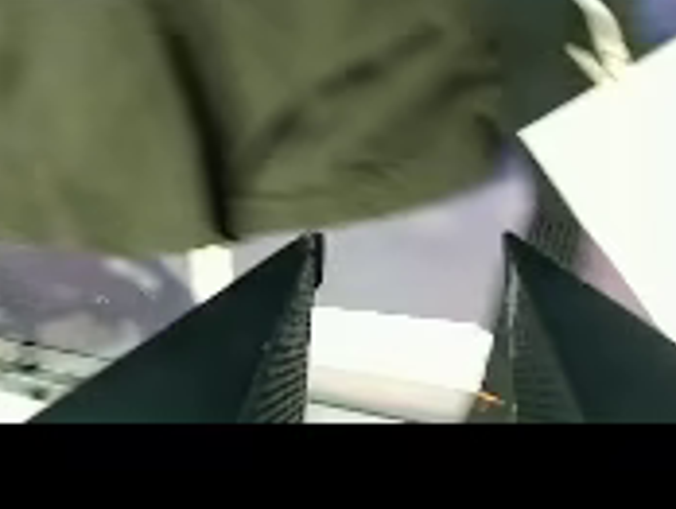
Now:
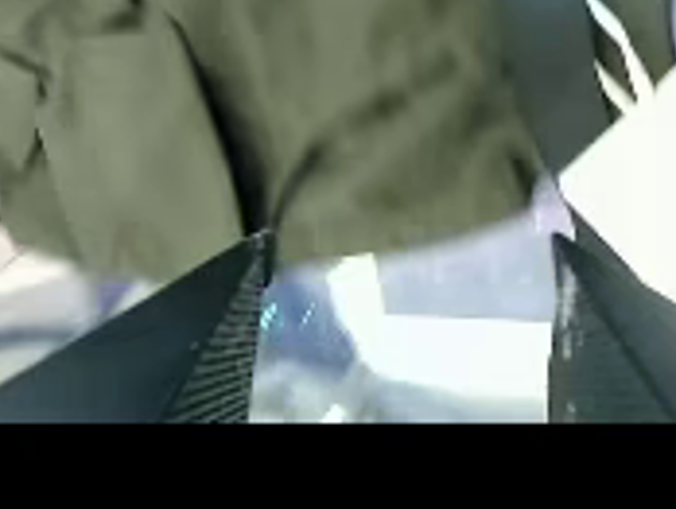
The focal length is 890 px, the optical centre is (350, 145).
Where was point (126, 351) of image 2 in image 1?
on the gripper
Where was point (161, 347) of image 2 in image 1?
on the gripper
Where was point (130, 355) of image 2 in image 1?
on the gripper
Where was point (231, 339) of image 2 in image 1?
on the gripper
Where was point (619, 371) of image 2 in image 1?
on the gripper
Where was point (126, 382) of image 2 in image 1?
on the gripper
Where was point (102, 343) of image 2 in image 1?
on the gripper
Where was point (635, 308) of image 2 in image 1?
on the gripper
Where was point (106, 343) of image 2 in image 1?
on the gripper
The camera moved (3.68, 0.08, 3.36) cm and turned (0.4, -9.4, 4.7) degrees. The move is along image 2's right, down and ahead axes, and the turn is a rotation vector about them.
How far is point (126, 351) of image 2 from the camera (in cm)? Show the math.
Same point in image 1: it moves with the camera, so can't triangulate
Depth by eye ≈ 11.8 cm
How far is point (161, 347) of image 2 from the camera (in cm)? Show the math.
Same point in image 1: it moves with the camera, so can't triangulate
Depth by eye ≈ 12.0 cm
